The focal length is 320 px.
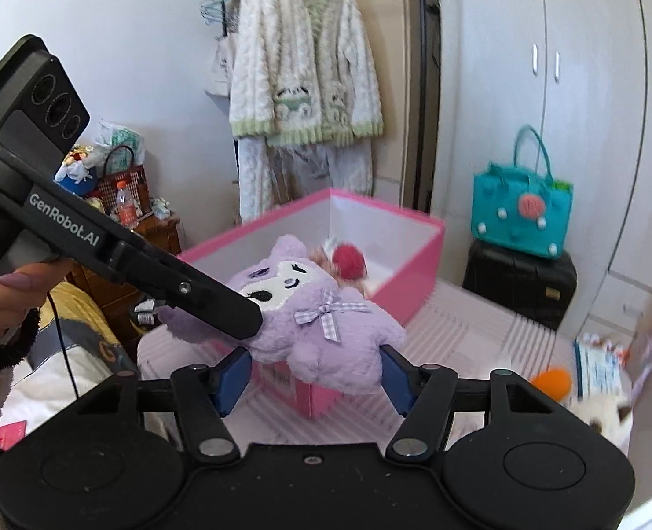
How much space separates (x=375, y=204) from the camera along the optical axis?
0.483 meters

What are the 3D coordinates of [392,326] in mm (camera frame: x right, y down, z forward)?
(28, 26, 136)

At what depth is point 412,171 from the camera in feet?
4.267

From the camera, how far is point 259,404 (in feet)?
1.003

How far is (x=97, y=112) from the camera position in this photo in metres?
0.998

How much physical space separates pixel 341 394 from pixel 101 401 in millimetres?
281

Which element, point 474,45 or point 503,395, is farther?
point 474,45

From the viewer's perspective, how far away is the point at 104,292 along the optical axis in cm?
98.1

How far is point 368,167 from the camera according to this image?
131.2 cm

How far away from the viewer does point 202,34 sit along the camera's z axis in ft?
3.803

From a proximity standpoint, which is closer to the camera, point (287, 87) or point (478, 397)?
point (478, 397)

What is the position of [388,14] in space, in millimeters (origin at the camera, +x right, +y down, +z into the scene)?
(249, -958, 970)

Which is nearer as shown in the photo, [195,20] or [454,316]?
[454,316]

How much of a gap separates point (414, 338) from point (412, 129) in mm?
1051

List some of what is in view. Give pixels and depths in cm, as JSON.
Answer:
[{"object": "teal bag", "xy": [521, 211], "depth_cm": 76.9}, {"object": "black suitcase", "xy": [519, 281], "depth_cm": 81.6}]

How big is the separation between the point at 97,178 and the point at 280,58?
2.660ft

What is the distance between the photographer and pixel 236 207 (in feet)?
5.461

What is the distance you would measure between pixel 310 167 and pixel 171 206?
687 mm
